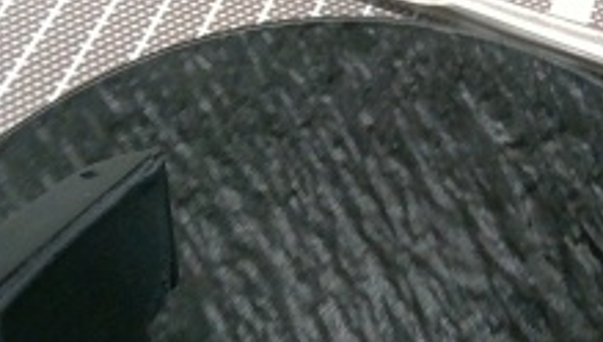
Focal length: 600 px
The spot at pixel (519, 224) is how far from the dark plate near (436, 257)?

around 19 mm

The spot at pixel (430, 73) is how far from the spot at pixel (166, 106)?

around 58 mm

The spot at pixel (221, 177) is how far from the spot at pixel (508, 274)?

around 65 mm

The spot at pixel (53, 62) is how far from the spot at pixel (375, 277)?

around 101 mm

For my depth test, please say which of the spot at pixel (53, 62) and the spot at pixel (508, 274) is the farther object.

the spot at pixel (53, 62)

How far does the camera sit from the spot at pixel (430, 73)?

around 131 mm

